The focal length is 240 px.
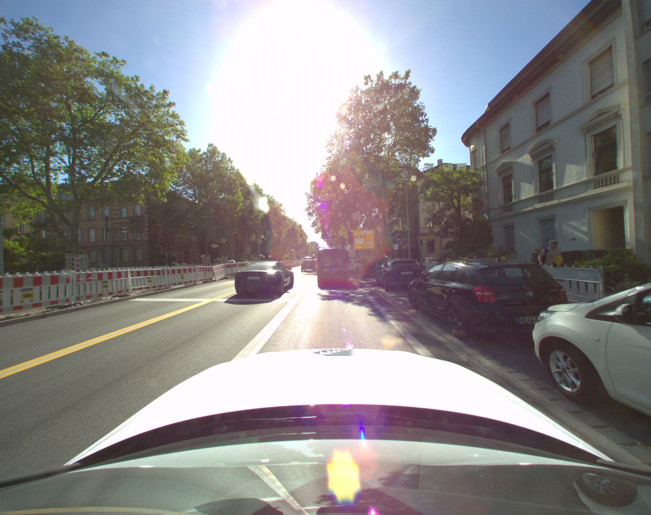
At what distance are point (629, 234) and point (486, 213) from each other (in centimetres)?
1018

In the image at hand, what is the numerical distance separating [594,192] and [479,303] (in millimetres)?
14336

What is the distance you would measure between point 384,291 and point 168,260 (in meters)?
41.5

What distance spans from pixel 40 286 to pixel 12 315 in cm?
165

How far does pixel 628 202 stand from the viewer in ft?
36.0

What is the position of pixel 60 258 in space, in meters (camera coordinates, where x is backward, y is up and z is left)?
(-22.37, -0.22, 24.73)

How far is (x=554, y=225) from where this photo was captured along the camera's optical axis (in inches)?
582

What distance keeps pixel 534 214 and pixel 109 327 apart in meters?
21.7

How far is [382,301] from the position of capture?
8407 mm

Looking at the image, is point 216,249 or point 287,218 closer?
point 216,249

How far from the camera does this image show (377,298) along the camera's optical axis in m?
9.13

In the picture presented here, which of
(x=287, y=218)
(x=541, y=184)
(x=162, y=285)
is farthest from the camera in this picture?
(x=287, y=218)

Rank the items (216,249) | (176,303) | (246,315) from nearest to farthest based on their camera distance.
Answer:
(246,315) → (176,303) → (216,249)

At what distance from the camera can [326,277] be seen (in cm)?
1471

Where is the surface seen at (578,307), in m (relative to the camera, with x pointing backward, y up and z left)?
(-2.46, -0.51, -2.51)

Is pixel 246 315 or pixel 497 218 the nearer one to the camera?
pixel 246 315

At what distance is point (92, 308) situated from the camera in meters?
7.57

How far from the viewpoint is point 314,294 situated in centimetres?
1085

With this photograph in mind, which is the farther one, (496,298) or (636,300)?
(496,298)

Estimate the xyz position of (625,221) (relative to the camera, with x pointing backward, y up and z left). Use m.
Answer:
(-11.11, 1.56, -13.45)

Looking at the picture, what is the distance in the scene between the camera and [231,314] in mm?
6774

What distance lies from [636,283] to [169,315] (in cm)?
841

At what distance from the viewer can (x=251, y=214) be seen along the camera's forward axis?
4658 cm
